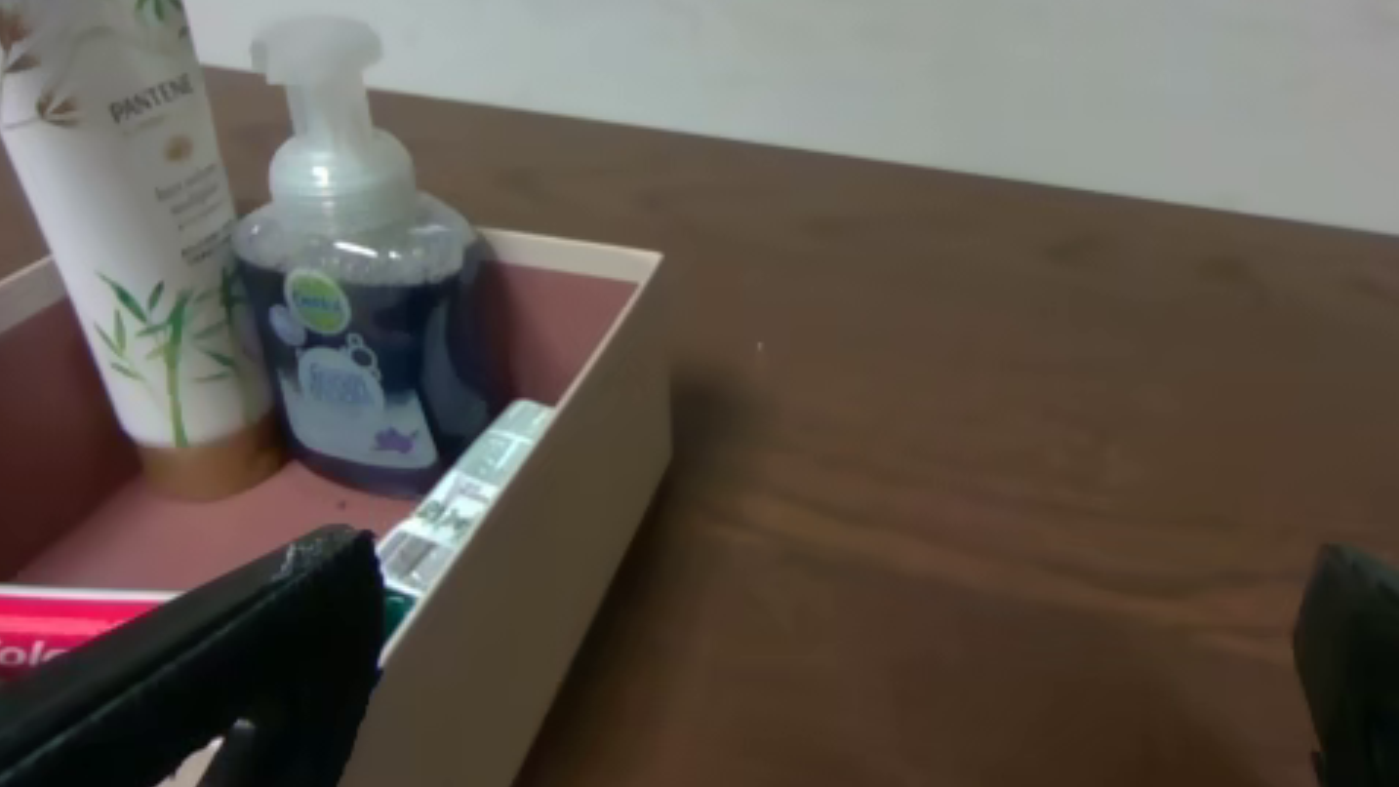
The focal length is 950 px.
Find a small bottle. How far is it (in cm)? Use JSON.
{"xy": [358, 253], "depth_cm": 28.9}
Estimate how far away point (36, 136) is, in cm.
25.9
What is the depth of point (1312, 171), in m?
0.564
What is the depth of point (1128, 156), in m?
0.588
